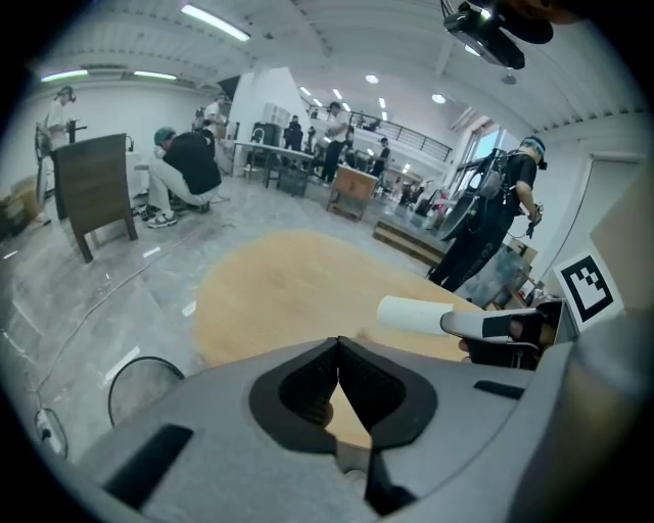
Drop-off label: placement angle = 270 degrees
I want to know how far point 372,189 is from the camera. Around 2.09 m
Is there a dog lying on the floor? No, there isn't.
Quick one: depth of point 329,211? Around 2.45 m
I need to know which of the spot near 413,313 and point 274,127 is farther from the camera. Point 274,127
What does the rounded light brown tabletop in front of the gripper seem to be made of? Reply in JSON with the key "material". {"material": "wood"}
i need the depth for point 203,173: Around 0.91 m
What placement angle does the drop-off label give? The label gives a placement angle of 270 degrees.
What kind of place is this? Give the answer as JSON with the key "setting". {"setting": "large indoor workspace"}
